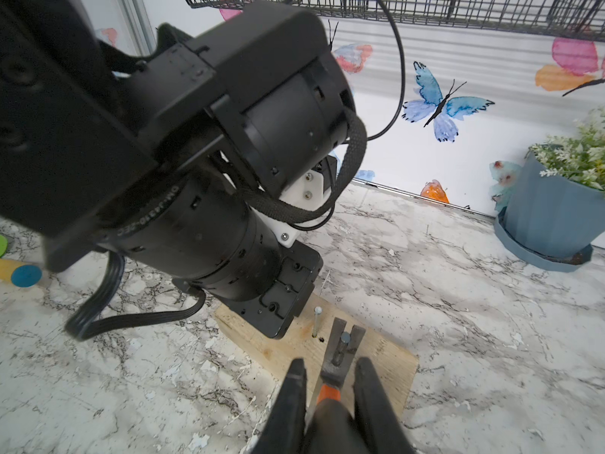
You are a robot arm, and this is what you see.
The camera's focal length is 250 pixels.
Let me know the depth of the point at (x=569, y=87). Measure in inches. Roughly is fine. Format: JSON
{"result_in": 13}
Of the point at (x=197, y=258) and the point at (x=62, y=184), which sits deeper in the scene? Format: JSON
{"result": "point at (x=197, y=258)"}
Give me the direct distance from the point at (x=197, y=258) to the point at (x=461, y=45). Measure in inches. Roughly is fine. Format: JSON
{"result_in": 18}
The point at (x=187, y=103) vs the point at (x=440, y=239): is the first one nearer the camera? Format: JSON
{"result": true}
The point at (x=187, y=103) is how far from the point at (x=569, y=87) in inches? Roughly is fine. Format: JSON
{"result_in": 20}
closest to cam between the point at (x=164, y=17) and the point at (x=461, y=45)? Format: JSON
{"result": "point at (x=461, y=45)"}
